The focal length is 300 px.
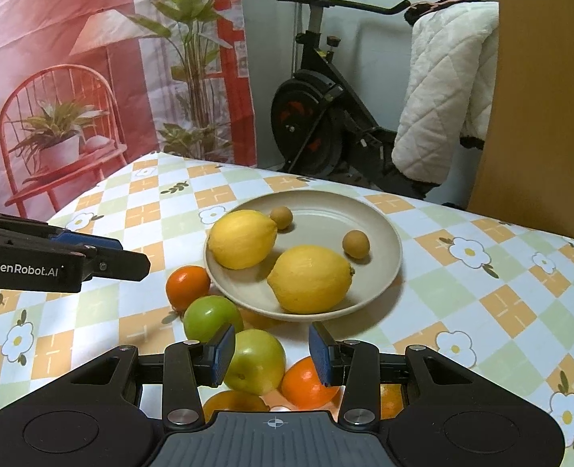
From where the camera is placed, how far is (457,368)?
6.9cm

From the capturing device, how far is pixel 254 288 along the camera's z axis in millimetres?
274

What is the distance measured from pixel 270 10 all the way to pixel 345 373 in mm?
1627

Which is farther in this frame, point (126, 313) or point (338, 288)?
point (126, 313)

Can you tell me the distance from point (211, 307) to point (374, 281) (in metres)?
0.148

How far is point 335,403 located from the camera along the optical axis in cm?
17.9

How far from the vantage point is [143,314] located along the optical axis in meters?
0.255

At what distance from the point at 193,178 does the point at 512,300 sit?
49.0 centimetres

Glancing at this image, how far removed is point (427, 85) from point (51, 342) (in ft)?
2.692

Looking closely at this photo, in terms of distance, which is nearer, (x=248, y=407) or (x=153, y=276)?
(x=248, y=407)

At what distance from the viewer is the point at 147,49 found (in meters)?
0.751

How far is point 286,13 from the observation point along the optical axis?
1260 mm

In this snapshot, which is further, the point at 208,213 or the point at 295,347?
the point at 208,213

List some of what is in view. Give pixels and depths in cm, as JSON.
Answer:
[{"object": "beige plate", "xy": [382, 227], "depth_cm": 31.5}]

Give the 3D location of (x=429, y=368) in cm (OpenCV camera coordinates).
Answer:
(4.4, 4.0, 7.7)

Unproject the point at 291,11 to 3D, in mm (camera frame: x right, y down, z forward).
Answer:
(38, -1180, 1264)

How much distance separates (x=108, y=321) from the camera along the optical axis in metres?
0.248

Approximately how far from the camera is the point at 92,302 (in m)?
0.267
